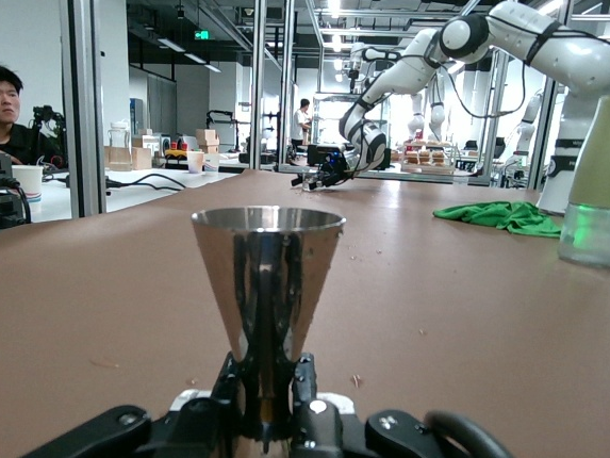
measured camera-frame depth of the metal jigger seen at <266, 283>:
0.11 metres
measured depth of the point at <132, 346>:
0.29 metres
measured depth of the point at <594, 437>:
0.23 metres
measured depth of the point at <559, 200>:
1.05 metres
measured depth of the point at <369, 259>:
0.57 metres
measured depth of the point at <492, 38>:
1.08 metres
